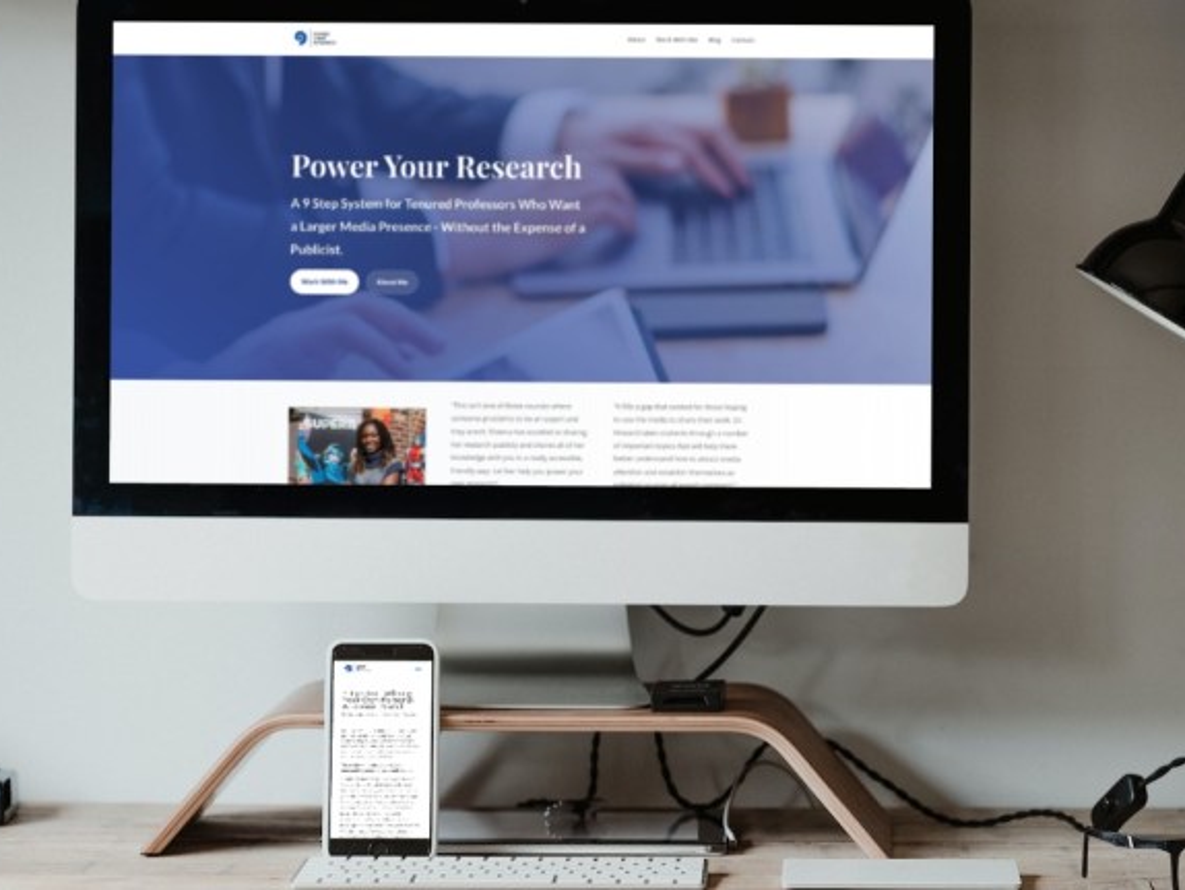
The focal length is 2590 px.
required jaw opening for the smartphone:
0.07m
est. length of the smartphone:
0.14m
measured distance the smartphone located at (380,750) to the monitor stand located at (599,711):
0.15m
